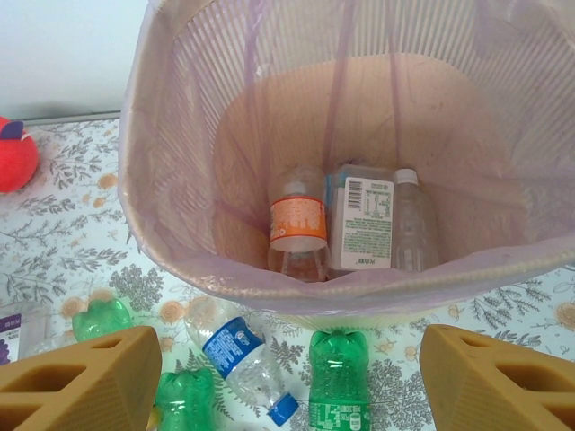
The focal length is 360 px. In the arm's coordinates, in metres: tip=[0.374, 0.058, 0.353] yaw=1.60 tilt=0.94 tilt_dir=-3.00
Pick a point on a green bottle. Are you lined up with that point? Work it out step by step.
Green bottle: at (338, 354)
Spot straight below the gripper: (338, 380)
Offset right in the image: about 0.001 m
Offset up in the image: about 0.025 m
Image right, in the arm's axes = (cos(yaw), sin(yaw)) = (cos(1.60), sin(1.60)) = (-0.029, 1.000)
Image up, in the arm's axes = (-sin(yaw), cos(yaw)) = (-1.000, -0.029)
Move = offset right * image right + offset up * image up = 0.001 * (-0.029, 1.000) + 0.025 * (-1.000, -0.029) = (-0.025, 0.000) m
New position = tip + move = (0.374, 0.058) + (-0.025, 0.000) = (0.349, 0.058) m
Distance to move = sqrt((-0.025)^2 + 0.000^2) = 0.025 m
Lined up (within 0.02 m)? 0.025 >= 0.02, so no
